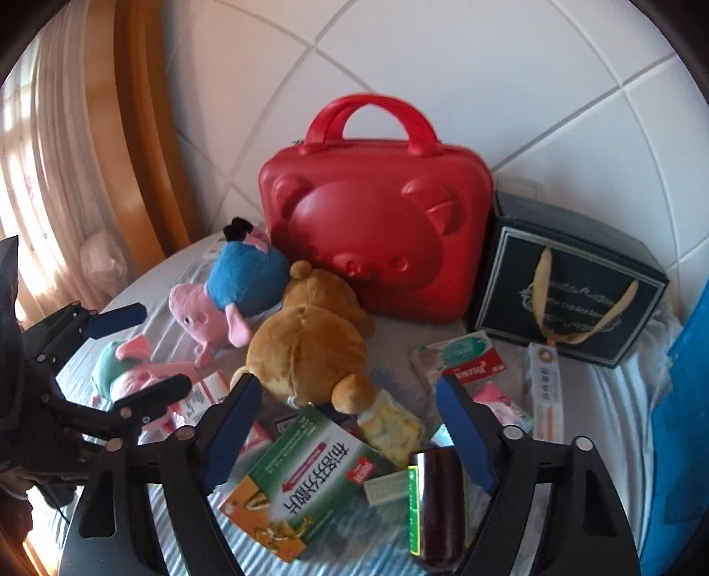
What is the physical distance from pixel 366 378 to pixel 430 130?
256 mm

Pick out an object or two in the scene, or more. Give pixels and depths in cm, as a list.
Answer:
- brown bottle (437, 510): 15.8 cm
- green-and-orange medicine box (310, 479): 19.6 cm
- toothpaste box (543, 390): 24.7 cm

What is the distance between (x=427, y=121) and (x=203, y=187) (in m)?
0.692

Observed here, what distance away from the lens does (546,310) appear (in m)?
0.276

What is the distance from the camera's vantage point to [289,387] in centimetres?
23.0

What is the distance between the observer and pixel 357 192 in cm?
26.8

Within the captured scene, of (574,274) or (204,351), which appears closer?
(574,274)

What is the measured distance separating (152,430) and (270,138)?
0.598 metres

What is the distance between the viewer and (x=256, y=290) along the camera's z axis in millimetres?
318

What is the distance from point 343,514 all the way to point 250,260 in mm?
296

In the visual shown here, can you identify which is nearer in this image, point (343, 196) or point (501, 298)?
point (343, 196)

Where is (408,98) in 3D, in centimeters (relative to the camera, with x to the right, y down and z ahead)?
(10.5, -36.0, 37.6)

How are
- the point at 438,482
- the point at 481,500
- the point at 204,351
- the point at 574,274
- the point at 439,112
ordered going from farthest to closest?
the point at 439,112 → the point at 204,351 → the point at 574,274 → the point at 481,500 → the point at 438,482

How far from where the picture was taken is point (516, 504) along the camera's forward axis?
0.043 metres

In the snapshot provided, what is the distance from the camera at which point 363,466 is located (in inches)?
8.10

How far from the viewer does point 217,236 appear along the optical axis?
0.663m

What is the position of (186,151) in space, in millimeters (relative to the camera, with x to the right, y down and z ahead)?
(-473, -439, 603)

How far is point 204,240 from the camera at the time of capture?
656mm
